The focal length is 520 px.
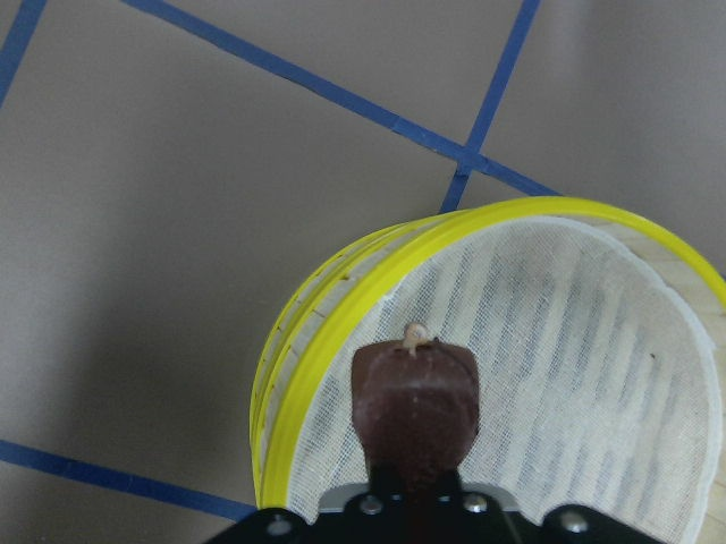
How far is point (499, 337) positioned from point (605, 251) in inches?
2.37

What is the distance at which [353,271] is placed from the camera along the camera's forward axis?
0.214m

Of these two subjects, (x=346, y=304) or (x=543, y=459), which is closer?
(x=346, y=304)

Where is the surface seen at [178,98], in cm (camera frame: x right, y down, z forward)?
(-10.0, -9.2, 27.8)

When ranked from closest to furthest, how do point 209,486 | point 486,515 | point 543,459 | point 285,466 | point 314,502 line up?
point 486,515
point 285,466
point 314,502
point 543,459
point 209,486

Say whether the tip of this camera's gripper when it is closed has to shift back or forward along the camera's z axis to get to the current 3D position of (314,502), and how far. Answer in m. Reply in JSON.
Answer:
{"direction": "forward", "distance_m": 0.041}

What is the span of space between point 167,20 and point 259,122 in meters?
0.070

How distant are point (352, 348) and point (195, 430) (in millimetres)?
128

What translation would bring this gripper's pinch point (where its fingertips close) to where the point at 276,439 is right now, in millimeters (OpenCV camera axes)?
(-43, -2, 15)

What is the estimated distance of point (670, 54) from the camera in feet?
1.172

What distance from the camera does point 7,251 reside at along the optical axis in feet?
0.849

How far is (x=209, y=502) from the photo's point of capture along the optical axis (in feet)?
0.933

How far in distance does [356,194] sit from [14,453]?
0.222m

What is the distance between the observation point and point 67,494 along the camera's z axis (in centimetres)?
26.6

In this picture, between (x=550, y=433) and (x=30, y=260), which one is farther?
(x=30, y=260)

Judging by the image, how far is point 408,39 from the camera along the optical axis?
1.017 ft

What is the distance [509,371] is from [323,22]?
0.215 meters

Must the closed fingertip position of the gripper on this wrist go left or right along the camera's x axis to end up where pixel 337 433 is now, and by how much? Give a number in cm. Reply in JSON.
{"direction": "left", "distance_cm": 2.4}

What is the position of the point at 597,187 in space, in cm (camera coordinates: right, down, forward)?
(15.0, -5.5, 34.4)

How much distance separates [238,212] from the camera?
287 mm

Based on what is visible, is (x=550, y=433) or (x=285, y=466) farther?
(x=550, y=433)

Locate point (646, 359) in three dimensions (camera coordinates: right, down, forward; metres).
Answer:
(0.132, 0.042, 0.250)

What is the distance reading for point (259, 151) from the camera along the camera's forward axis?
28.9cm

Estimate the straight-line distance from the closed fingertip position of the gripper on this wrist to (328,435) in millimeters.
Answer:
53

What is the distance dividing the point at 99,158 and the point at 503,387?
0.751ft

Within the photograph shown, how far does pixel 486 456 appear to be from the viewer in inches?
9.06

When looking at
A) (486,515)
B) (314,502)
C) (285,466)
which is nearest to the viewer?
(486,515)
